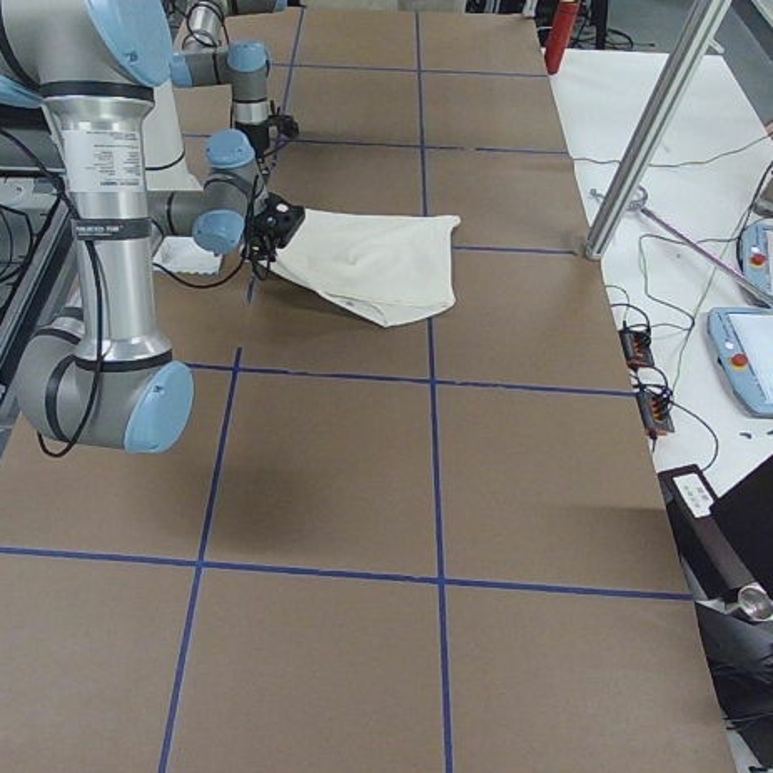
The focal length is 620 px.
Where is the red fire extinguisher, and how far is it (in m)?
(556, 49), 2.065 m
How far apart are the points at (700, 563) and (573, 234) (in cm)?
78.9
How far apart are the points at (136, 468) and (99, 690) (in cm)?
36.8
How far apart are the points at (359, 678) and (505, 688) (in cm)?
21.5
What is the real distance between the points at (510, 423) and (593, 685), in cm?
46.3
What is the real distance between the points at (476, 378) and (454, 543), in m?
0.362
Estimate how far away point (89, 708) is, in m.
0.899
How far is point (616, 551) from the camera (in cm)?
103.5
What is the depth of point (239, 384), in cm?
123.2
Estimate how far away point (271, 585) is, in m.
1.004
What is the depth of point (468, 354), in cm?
127.8
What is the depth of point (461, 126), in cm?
176.8
